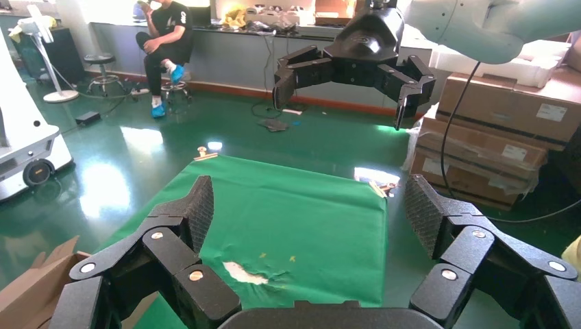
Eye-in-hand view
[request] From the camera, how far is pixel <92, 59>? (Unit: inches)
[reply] 136.0 in
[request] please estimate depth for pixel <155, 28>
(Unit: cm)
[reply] 274.6 cm
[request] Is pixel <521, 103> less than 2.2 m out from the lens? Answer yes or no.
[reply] yes
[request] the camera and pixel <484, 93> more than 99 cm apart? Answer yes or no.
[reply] yes
